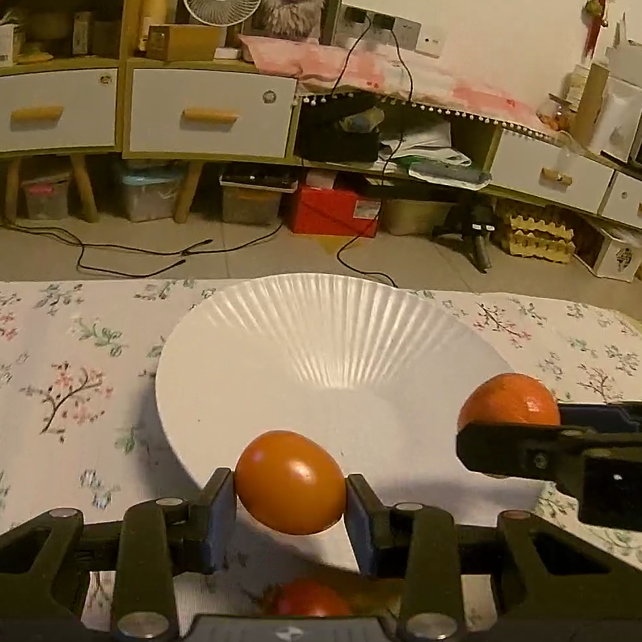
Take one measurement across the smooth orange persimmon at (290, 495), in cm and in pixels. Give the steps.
True size ≈ 3.2 cm
Edges: (290, 431), (290, 535)
Apparent size = 535 − 431 = 104 px
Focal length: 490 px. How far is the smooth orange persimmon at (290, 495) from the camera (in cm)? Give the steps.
Depth = focal length × true size ÷ apparent size = 490 × 3.2 ÷ 104 = 15.1 cm
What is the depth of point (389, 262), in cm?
114.1
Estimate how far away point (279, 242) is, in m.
1.134
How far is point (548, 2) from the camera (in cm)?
102.1
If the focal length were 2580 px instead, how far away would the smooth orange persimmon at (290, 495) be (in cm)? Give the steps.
Depth = focal length × true size ÷ apparent size = 2580 × 3.2 ÷ 104 = 79.4 cm
